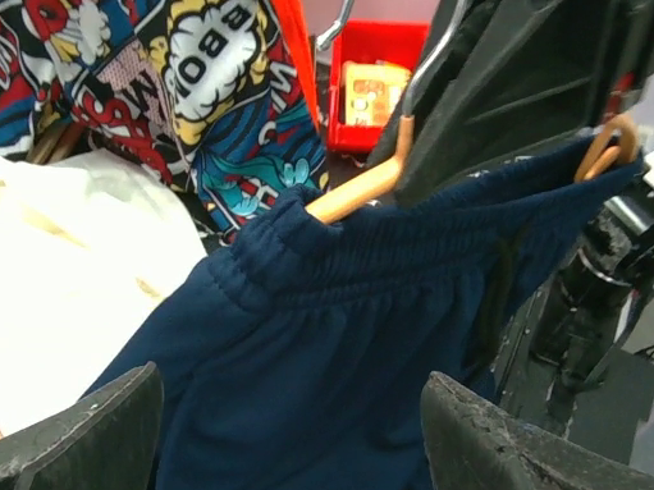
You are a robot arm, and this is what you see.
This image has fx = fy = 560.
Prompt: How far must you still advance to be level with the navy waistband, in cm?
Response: 6 centimetres

